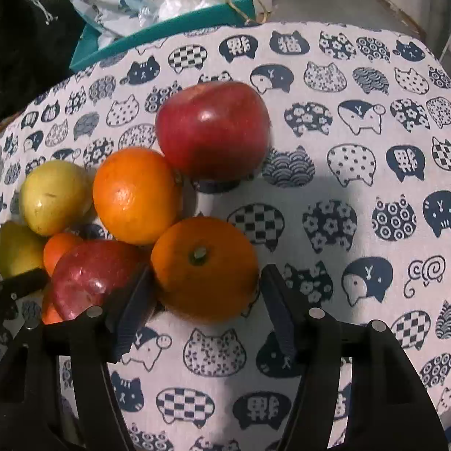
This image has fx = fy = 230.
how wide is the stem-up orange near (x=205, y=268), more than 2.6 cm? True or false?

true

The stem-up orange near (x=205, y=268) is how far from the camera? Give it in cm.

10.3 cm

